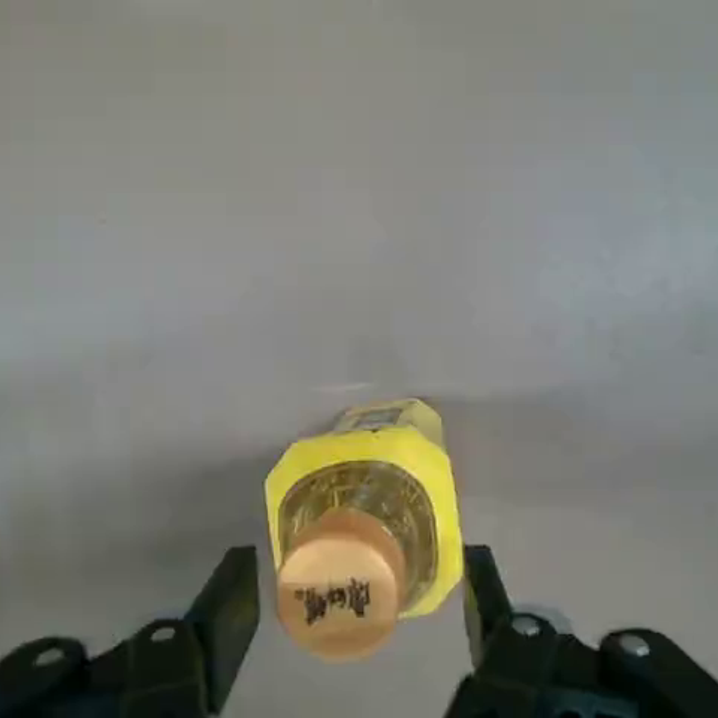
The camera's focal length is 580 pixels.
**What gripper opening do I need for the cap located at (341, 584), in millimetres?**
Approximately 29 millimetres.

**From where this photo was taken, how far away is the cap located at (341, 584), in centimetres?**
Depth: 13.1 centimetres.

